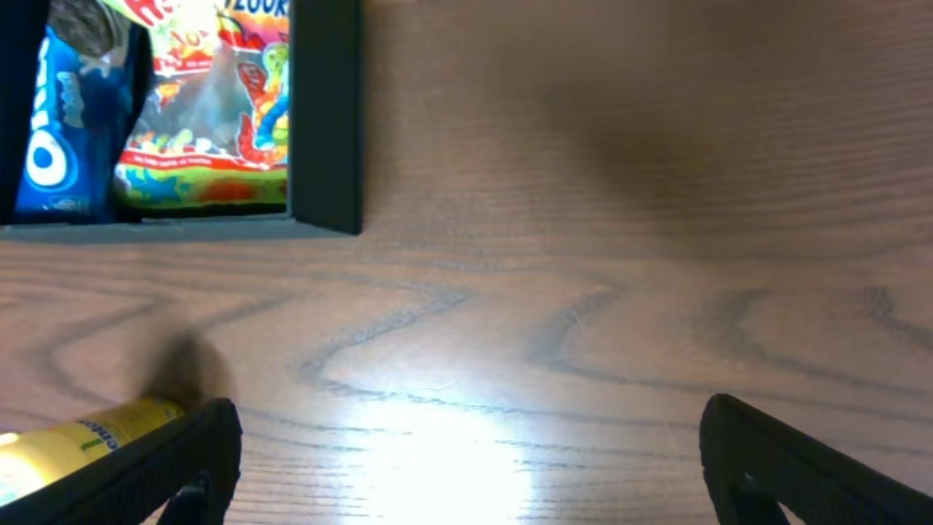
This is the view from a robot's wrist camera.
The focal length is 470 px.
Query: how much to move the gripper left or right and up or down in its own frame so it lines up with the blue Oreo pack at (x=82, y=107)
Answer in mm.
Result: Move 216 mm to the left and 40 mm up.
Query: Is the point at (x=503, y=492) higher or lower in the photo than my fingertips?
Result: The point at (x=503, y=492) is lower in the photo.
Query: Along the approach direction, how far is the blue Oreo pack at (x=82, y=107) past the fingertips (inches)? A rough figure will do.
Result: About 8 in, forward only.
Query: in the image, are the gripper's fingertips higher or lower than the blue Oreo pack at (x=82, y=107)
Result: The gripper's fingertips are lower in the image.
